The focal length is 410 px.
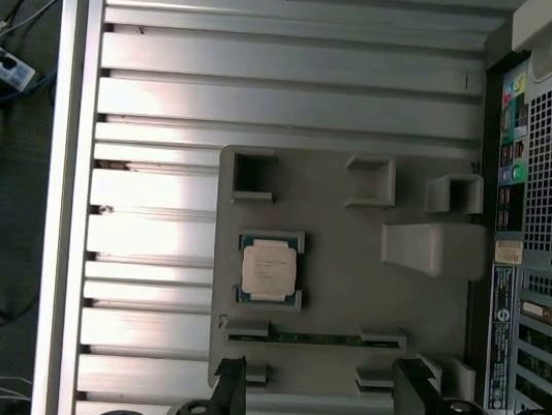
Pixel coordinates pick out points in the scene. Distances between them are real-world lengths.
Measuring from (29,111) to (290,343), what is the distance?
117.8 cm

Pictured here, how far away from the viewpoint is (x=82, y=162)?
35.7 cm

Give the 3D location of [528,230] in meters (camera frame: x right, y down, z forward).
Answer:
(0.185, 0.017, 0.287)

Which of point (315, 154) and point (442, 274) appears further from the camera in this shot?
point (315, 154)

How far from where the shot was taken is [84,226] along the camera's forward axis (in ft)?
1.165

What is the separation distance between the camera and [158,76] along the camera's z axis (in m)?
0.360

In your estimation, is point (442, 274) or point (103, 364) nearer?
point (442, 274)

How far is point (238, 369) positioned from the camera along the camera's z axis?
132mm

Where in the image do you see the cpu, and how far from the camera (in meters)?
(268, 268), 0.329 meters

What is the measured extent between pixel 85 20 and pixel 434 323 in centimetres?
39.9

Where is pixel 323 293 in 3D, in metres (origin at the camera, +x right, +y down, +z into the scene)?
(0.040, 0.072, 0.342)

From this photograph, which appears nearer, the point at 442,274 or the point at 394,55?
the point at 442,274

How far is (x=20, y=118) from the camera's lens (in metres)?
1.190

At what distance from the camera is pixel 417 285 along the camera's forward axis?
34.1 cm

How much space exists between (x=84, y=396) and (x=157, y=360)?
0.071 meters

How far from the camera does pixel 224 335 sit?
0.320m

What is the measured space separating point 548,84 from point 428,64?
10.6cm

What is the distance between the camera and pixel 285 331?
0.342 m
